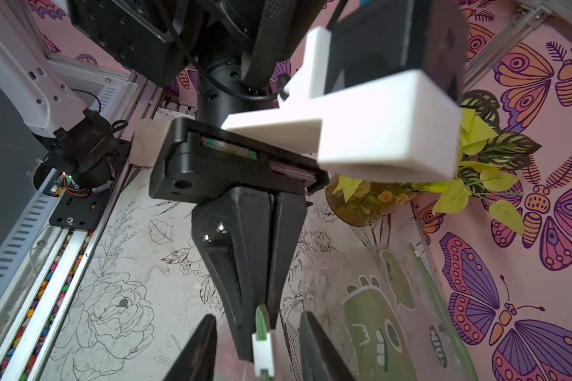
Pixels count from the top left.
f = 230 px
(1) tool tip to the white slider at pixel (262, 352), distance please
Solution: 0.012 m
